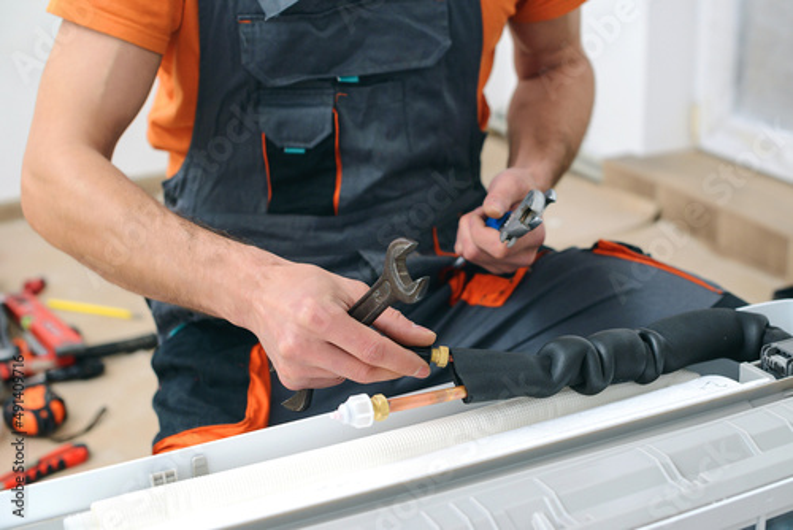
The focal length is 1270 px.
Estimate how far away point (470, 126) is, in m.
1.49
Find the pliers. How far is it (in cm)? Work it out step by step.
Position in the image: (524, 216)
Edges: (501, 234), (554, 191)
Apparent size = sqrt((554 - 501)**2 + (234 - 191)**2) = 68 px
Physical size ~ 6.5 cm
Depth = focal length * physical size / apparent size = 1270 * 6.5 / 68 = 121.4 cm
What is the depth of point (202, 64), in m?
1.34
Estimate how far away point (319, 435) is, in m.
1.06
